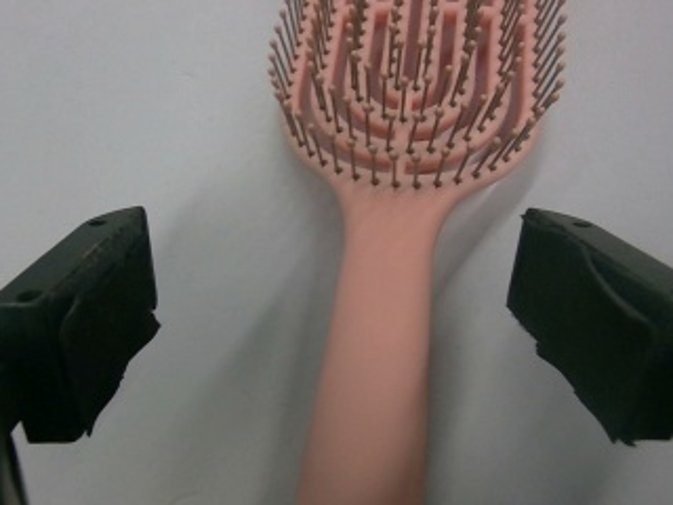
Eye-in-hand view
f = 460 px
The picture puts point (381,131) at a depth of 0.121 meters.
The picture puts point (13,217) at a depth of 0.141 meters.
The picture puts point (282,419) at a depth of 0.120 meters.
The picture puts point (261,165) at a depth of 0.138 meters.
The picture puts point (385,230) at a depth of 0.113 meters.
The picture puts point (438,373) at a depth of 0.125 meters.
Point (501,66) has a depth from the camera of 0.123 meters.
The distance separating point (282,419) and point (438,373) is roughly 0.043 meters.
